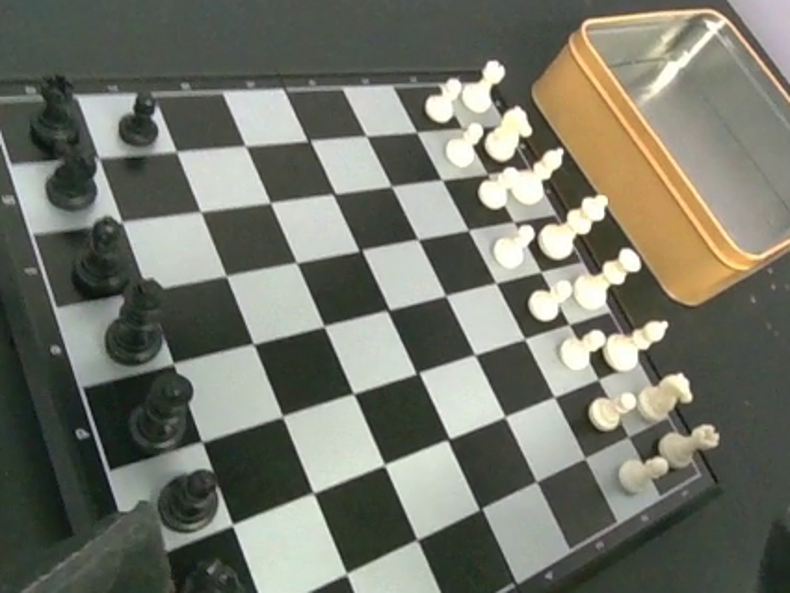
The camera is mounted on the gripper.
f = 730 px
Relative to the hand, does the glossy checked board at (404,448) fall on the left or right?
My answer: left.
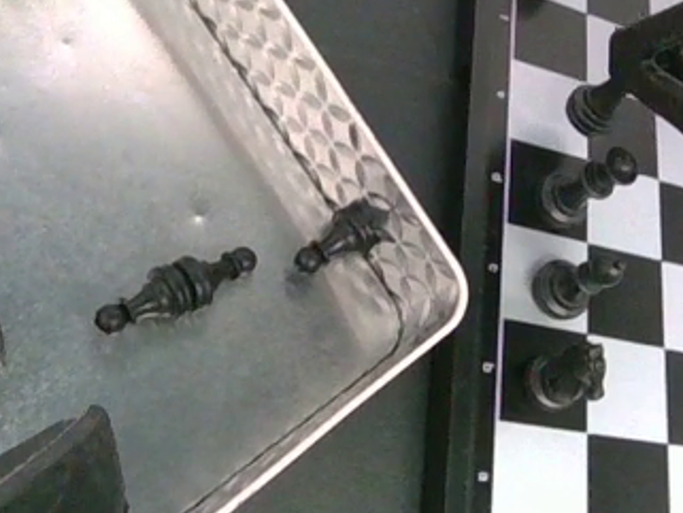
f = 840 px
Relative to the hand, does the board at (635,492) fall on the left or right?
My answer: right.
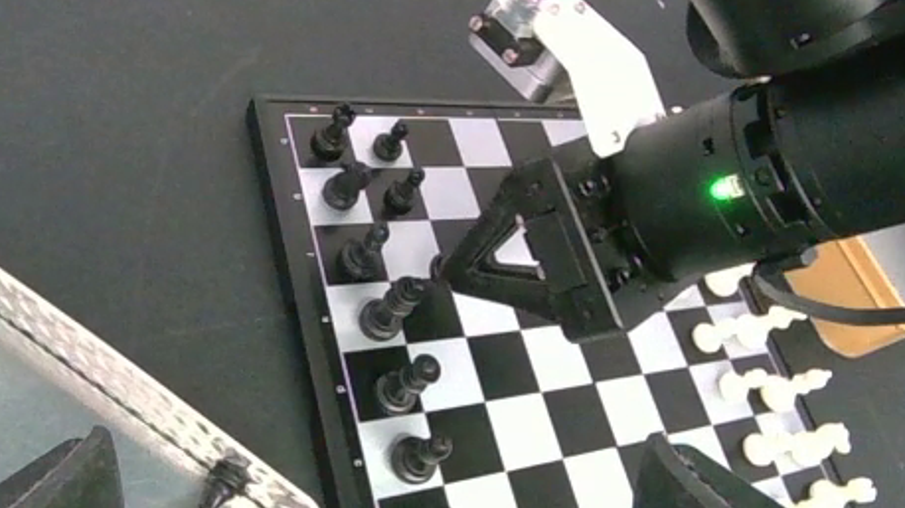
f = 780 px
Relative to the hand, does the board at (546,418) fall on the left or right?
My answer: right.
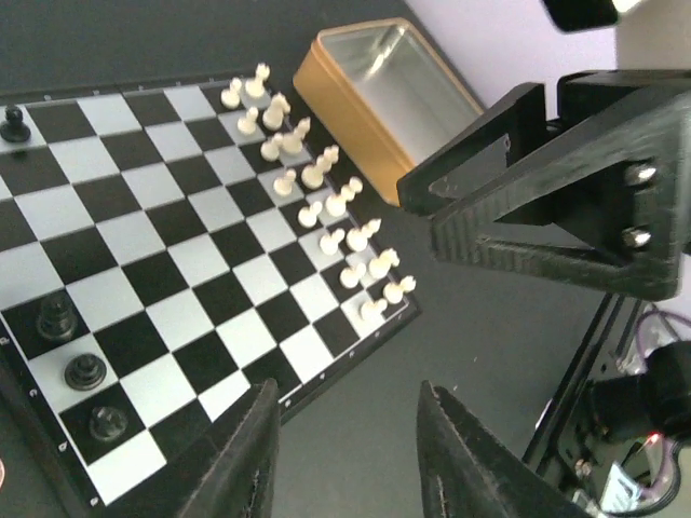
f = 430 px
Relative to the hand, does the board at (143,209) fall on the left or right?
My answer: left.
